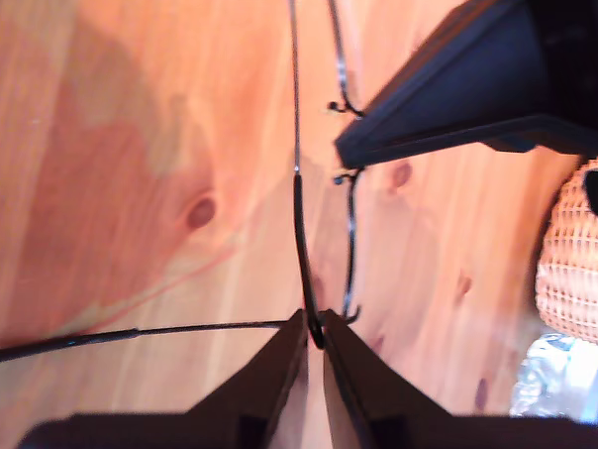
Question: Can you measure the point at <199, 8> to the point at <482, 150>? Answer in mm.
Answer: approx 273 mm

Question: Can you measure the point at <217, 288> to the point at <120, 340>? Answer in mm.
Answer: approx 48 mm

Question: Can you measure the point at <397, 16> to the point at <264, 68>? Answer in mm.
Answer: approx 110 mm

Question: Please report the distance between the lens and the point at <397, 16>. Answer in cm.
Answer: Estimated at 27.2 cm.

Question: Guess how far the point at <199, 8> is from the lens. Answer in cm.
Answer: Around 18.6 cm.

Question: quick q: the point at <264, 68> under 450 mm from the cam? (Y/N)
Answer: Y

